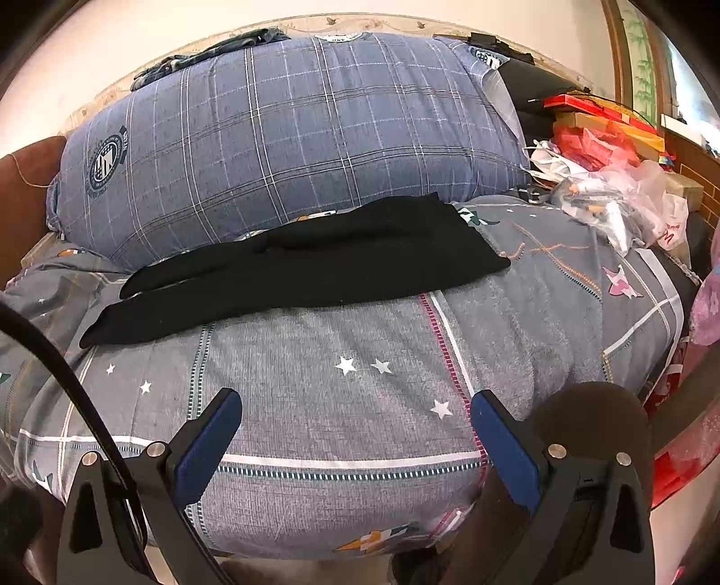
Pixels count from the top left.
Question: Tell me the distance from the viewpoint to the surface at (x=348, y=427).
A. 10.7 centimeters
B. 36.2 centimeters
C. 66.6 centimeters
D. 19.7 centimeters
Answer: D. 19.7 centimeters

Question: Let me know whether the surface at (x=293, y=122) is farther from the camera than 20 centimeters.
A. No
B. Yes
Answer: B. Yes

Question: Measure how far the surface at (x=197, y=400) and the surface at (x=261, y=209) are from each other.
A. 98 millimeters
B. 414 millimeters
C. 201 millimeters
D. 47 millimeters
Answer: B. 414 millimeters

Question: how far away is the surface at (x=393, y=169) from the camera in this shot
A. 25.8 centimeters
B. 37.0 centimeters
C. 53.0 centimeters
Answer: C. 53.0 centimeters

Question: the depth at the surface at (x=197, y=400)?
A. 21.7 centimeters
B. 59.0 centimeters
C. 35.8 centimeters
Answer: A. 21.7 centimeters

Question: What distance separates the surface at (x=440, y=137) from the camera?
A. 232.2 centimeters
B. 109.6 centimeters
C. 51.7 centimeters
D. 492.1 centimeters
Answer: C. 51.7 centimeters

